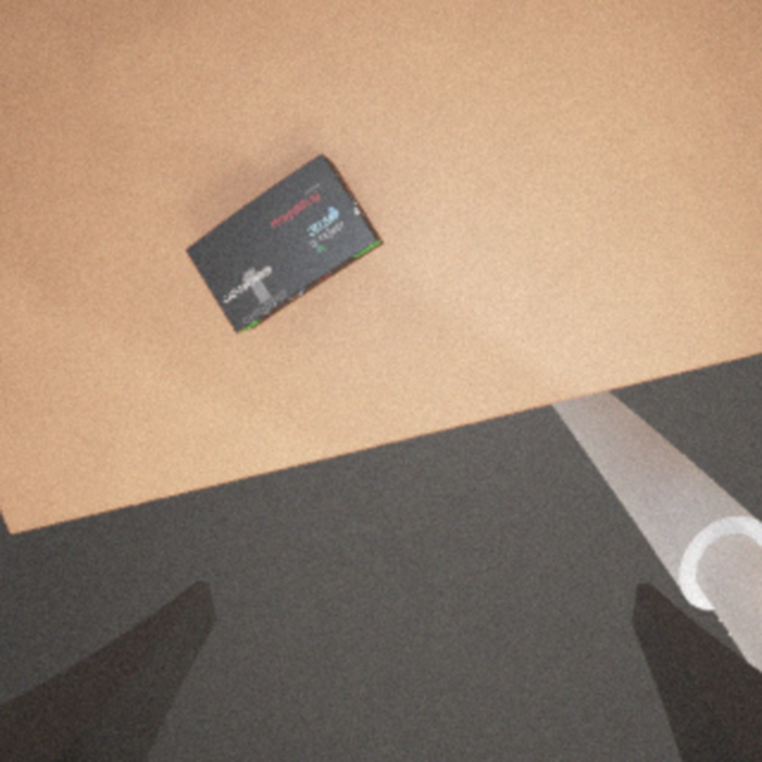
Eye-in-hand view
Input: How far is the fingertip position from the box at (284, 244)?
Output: The fingertips are 303 millimetres from the box.
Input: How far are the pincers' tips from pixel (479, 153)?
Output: Around 356 millimetres, I'd say.
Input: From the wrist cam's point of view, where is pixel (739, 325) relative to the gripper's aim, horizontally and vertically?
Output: Roughly 231 millimetres to the right and 38 millimetres up.
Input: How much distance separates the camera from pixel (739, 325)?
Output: Roughly 436 millimetres from the viewpoint.
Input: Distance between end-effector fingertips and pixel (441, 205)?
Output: Around 339 millimetres to pixel (441, 205).
